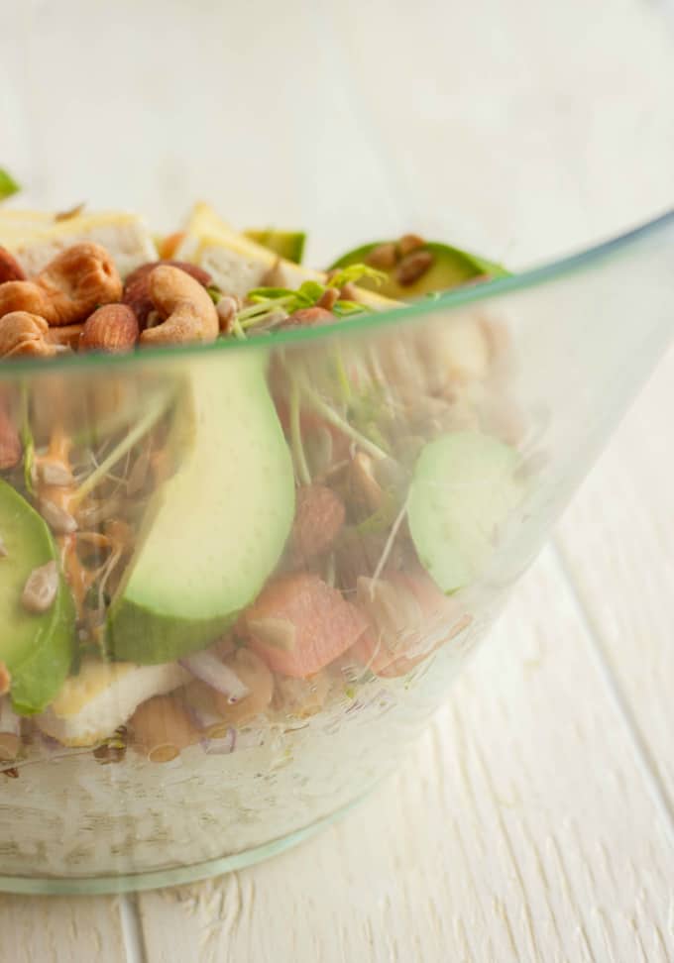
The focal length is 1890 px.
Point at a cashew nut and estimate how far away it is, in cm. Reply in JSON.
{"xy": [79, 282], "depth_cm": 50.6}
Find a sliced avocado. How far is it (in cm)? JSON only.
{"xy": [208, 520], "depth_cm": 39.8}
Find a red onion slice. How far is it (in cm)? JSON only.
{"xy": [216, 675], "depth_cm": 42.2}
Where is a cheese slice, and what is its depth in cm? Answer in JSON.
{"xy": [246, 259], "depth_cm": 55.0}
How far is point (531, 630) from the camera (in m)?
0.58
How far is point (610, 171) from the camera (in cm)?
60.0
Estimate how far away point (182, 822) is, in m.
0.48
